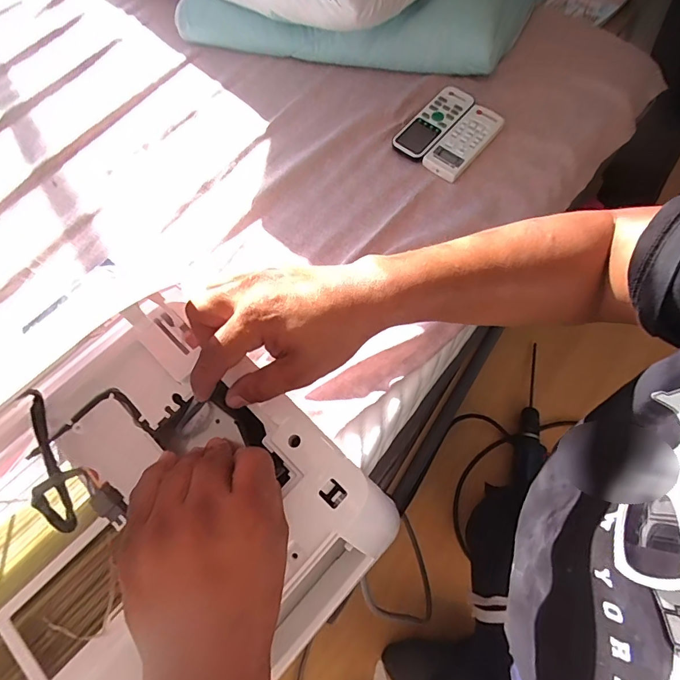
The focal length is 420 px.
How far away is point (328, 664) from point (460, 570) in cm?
33.4

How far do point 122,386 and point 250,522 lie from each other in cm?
18.1

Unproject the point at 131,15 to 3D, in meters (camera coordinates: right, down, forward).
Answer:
(-0.372, -0.581, 0.753)

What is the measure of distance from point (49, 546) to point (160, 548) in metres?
0.186

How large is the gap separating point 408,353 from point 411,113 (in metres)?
0.389

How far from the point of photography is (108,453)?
0.324 metres

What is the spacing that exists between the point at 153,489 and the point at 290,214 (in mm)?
424

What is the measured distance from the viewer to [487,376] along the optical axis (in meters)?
0.991

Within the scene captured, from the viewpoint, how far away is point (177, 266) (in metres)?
0.579

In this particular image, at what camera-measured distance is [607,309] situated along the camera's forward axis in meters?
0.359

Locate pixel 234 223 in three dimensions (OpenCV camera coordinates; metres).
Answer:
(-0.145, -0.161, 0.585)

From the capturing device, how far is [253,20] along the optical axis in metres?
0.664

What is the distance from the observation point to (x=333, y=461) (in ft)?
1.076

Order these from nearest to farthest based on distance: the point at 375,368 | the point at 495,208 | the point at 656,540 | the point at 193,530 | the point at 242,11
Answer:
the point at 193,530, the point at 656,540, the point at 375,368, the point at 495,208, the point at 242,11

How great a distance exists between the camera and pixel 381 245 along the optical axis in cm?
56.0

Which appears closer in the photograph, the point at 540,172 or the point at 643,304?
the point at 643,304

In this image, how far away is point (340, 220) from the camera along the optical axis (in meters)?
0.584

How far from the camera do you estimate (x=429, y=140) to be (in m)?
0.611

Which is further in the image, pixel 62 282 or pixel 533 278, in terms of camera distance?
pixel 62 282

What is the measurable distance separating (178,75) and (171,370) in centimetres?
60.2

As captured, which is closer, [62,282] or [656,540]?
[656,540]

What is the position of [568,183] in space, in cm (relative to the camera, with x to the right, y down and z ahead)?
(33.3, -22.9, 59.2)

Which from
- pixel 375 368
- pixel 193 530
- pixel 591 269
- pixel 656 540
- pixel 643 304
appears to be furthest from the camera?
pixel 375 368
